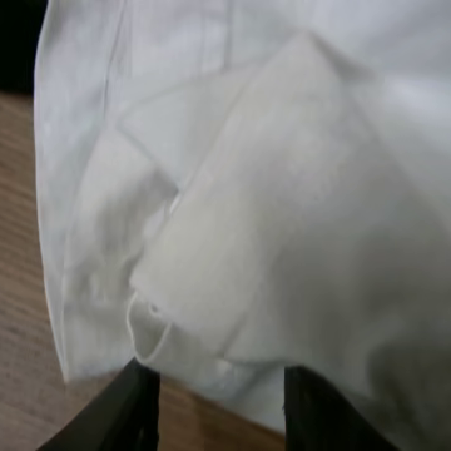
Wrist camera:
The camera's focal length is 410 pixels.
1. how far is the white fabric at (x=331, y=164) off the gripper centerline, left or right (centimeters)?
3.0 cm right
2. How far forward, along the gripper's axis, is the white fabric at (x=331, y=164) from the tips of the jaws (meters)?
0.037 m
